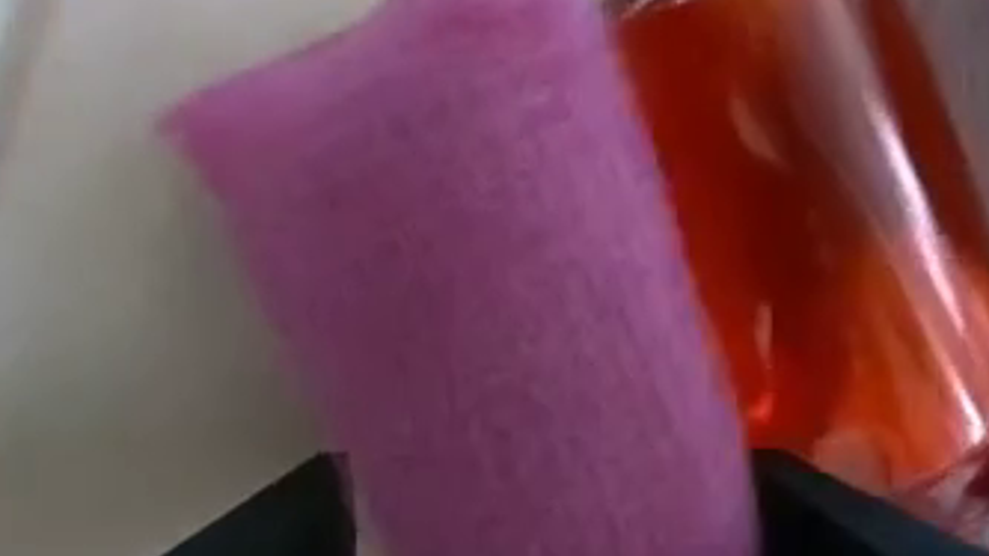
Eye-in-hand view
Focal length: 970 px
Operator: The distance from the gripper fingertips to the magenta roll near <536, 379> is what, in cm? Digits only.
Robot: 3.0
